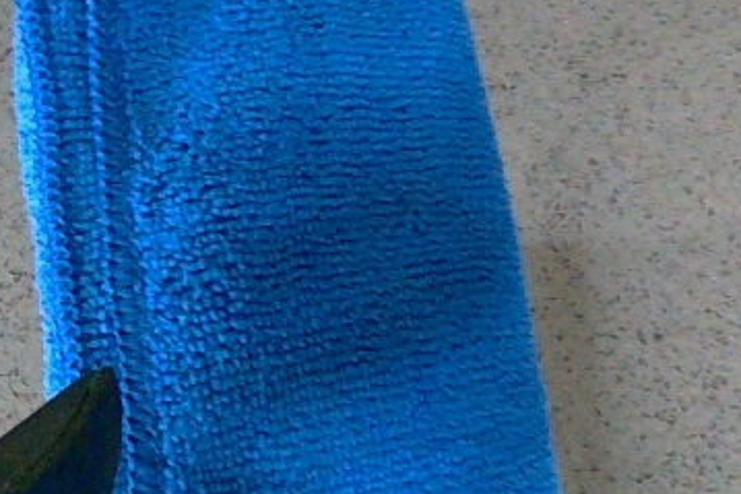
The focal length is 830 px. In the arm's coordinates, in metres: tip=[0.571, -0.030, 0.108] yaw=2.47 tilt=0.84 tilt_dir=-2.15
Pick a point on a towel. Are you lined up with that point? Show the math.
Towel: at (298, 346)
Where the gripper would land, going straight down: (440, 431)
Gap right in the picture ≈ -0.023 m
Gap up in the picture ≈ 0.013 m
Picture right, in the arm's axes = (cos(yaw), sin(yaw)) = (cos(2.47), sin(2.47)) = (-0.783, 0.622)
Picture up, in the arm's axes = (-sin(yaw), cos(yaw)) = (-0.622, -0.783)
Move = gap right * picture right + gap up * picture up = -0.023 * (-0.783, 0.622) + 0.013 * (-0.622, -0.783) = (0.010, -0.024) m
New position = tip + move = (0.571, -0.030) + (0.010, -0.024) = (0.581, -0.054) m
Distance to move = sqrt(0.010^2 + (-0.024)^2) = 0.026 m
Lined up (within 0.02 m)? 0.026 >= 0.02, so no
